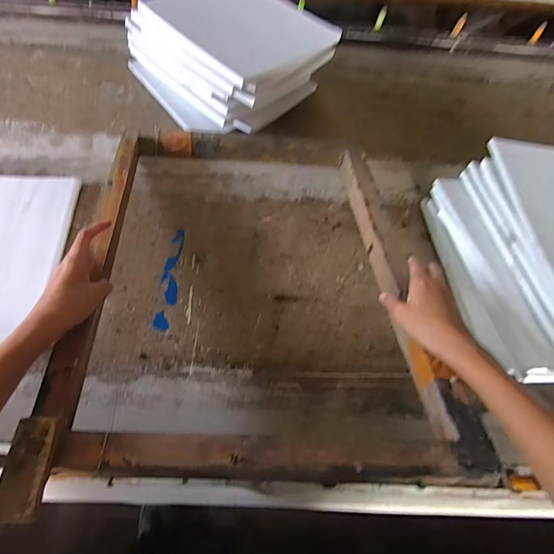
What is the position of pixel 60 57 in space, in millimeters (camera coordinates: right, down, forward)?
(-458, -463, 692)

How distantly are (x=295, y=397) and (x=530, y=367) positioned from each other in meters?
0.263

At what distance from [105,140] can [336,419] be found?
560mm

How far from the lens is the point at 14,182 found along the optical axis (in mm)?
522

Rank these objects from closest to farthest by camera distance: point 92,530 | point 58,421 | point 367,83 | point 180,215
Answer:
point 58,421, point 180,215, point 367,83, point 92,530

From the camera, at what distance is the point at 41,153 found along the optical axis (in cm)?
57.0

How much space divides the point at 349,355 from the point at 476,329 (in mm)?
172

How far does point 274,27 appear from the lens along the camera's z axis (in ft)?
1.952

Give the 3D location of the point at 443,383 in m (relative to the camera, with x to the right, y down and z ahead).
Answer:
(0.156, 0.100, 0.411)

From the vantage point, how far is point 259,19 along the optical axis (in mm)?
593

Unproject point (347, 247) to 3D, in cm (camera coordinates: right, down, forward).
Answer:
(10.2, -4.8, 59.8)

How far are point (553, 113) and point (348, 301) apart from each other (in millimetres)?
690

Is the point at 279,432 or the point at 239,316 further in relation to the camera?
the point at 239,316

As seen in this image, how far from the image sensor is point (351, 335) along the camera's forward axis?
0.530 metres

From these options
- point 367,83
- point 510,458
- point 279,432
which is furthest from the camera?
point 367,83

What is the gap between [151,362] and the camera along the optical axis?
46.1cm

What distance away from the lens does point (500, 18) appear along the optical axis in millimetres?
1275

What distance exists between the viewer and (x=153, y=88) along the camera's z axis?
668mm

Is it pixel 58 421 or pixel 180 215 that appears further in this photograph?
pixel 180 215

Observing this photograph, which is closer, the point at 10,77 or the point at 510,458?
the point at 510,458

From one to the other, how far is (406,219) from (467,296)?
154 mm

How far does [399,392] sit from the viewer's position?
503mm

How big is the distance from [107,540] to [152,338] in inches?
36.77
